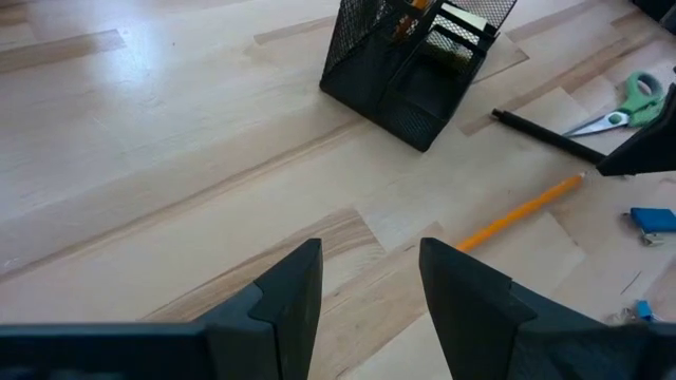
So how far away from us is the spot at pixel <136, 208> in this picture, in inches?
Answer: About 8.2 in.
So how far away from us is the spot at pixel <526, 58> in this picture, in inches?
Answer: About 14.6 in.
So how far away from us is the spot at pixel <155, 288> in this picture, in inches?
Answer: About 7.5 in.
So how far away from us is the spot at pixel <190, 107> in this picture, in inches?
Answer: About 9.9 in.
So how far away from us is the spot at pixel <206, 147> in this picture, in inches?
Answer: About 9.4 in.
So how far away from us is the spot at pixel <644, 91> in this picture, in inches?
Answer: About 15.0 in.
